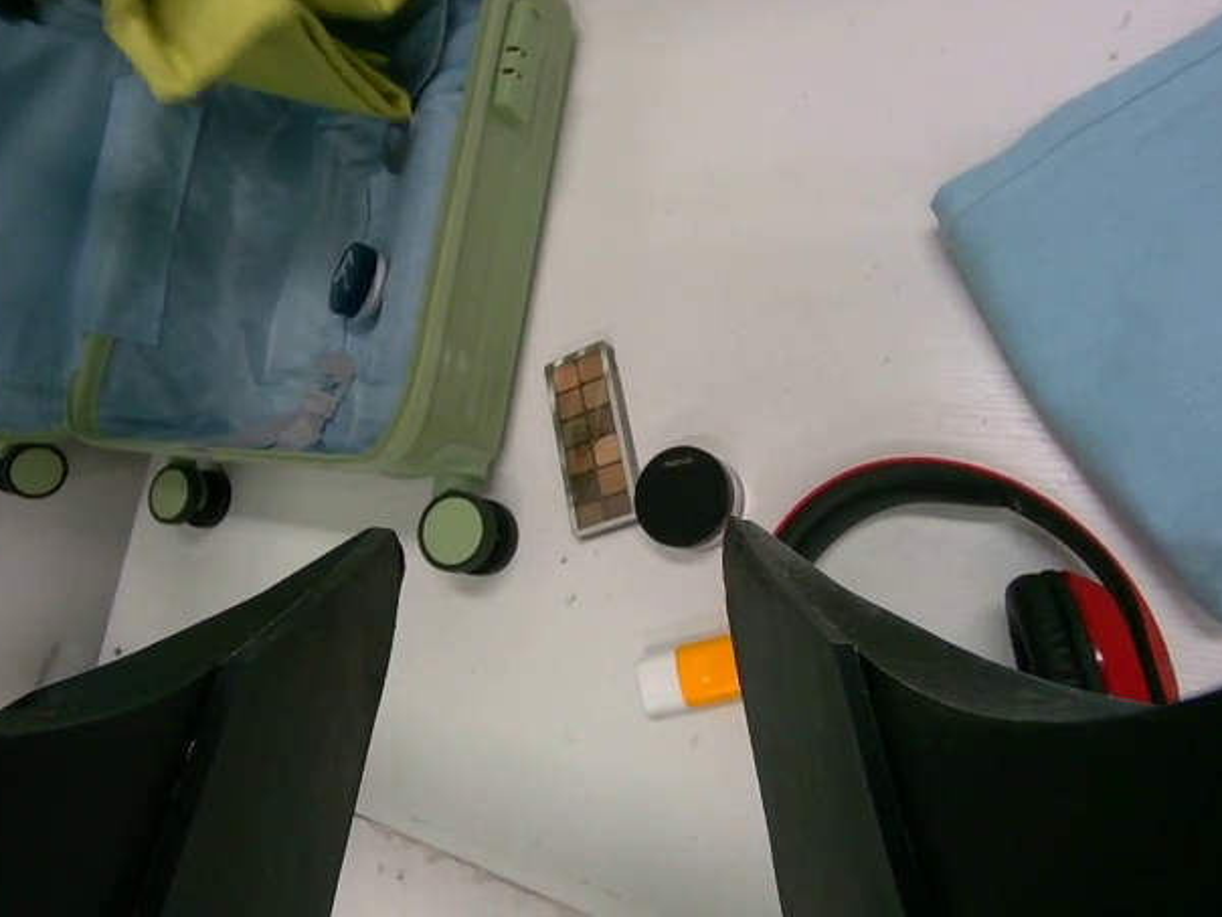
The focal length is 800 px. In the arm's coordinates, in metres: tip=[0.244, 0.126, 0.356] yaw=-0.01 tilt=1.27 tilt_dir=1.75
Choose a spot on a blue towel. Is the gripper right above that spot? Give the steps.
Blue towel: at (1085, 237)
Spot straight below the gripper: (908, 652)
Gap right in the image ≈ 0.118 m
Gap up in the image ≈ 0.190 m
Image right, in the arm's axes = (cos(yaw), sin(yaw)) = (cos(-0.01), sin(-0.01)) = (1.000, -0.010)
Image up, in the arm's axes = (-sin(yaw), cos(yaw)) = (0.010, 1.000)
Move = gap right · image right + gap up · image up = 0.118 · (1.000, -0.010) + 0.190 · (0.010, 1.000) = (0.120, 0.189) m
New position = tip + move = (0.244, 0.126) + (0.120, 0.189) = (0.364, 0.315) m
Length of the move = √(0.120² + 0.189²) = 0.224 m
Lined up (within 0.02 m)? 0.224 ≥ 0.02, so no
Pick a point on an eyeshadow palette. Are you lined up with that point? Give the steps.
Eyeshadow palette: at (595, 450)
Spot straight below the gripper: (908, 652)
Gap right in the image ≈ -0.180 m
Gap up in the image ≈ 0.141 m
Image right, in the arm's axes = (cos(yaw), sin(yaw)) = (cos(-0.01), sin(-0.01)) = (1.000, -0.010)
Image up, in the arm's axes = (-sin(yaw), cos(yaw)) = (0.010, 1.000)
Move = gap right · image right + gap up · image up = -0.180 · (1.000, -0.010) + 0.141 · (0.010, 1.000) = (-0.179, 0.143) m
New position = tip + move = (0.244, 0.126) + (-0.179, 0.143) = (0.065, 0.269) m
Length of the move = √((-0.179)² + 0.143²) = 0.229 m
Lined up (within 0.02 m)? 0.229 ≥ 0.02, so no
